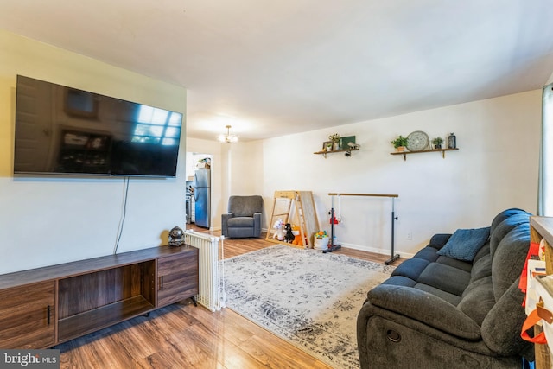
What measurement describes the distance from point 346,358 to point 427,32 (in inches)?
96.8

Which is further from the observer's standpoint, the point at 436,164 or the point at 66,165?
the point at 436,164

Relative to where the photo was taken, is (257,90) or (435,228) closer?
(257,90)

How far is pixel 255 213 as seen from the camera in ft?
18.0

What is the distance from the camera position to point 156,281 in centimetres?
214

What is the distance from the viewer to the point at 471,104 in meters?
3.35

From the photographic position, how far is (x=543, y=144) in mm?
2393

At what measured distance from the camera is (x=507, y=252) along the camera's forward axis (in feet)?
4.17

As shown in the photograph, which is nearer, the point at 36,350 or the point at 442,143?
the point at 36,350

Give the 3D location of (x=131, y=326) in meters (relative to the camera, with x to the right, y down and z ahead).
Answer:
(-1.26, 1.24, 2.09)

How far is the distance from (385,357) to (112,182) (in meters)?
2.52

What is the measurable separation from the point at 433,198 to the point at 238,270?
311 centimetres

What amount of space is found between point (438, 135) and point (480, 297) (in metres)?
2.99

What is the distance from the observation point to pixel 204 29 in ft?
5.80

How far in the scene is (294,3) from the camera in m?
1.52

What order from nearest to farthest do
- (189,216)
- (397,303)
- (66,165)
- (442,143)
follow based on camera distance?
(397,303) < (66,165) < (442,143) < (189,216)

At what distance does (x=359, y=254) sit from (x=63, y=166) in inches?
160

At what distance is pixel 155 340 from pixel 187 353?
0.34m

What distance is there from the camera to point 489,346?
999 millimetres

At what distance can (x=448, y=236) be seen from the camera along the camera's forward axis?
3.06 meters

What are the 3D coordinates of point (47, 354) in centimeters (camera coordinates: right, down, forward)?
(-156, 116, 164)

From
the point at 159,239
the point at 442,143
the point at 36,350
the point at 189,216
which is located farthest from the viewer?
the point at 189,216

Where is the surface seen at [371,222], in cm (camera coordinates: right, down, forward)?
(169, 68, 428)
